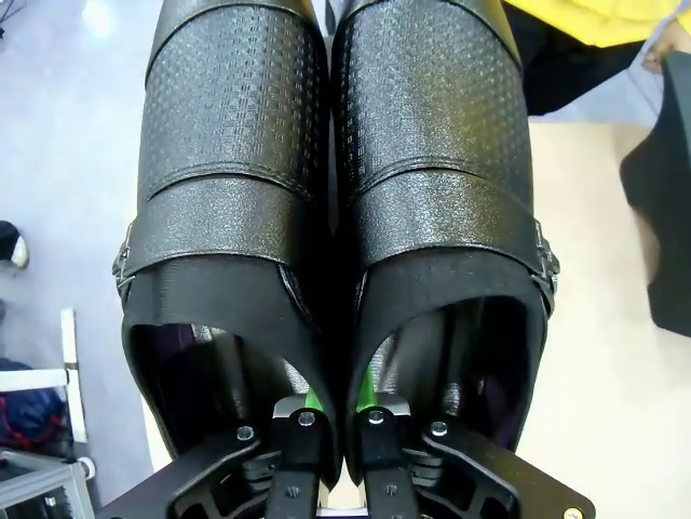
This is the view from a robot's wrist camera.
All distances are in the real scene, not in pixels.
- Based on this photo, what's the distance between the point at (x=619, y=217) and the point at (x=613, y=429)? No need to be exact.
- Around 8in, point to point.
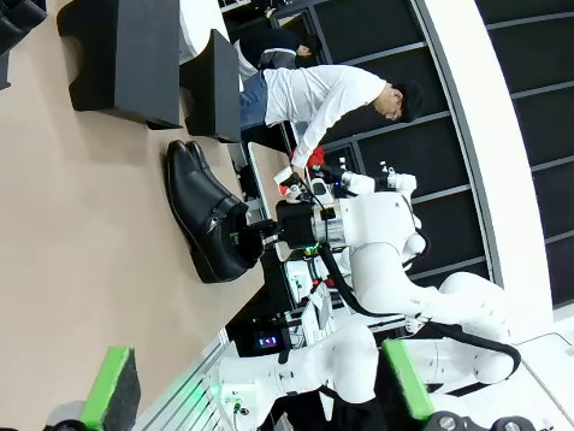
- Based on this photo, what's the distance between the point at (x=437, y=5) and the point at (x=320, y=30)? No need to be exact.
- Around 52in, point to point.
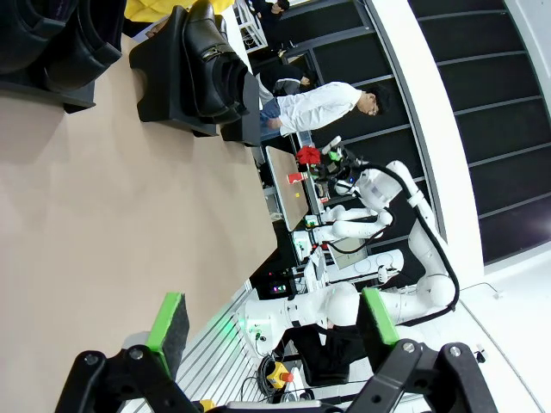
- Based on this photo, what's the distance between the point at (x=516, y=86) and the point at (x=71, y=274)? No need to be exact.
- Around 209in, point to point.
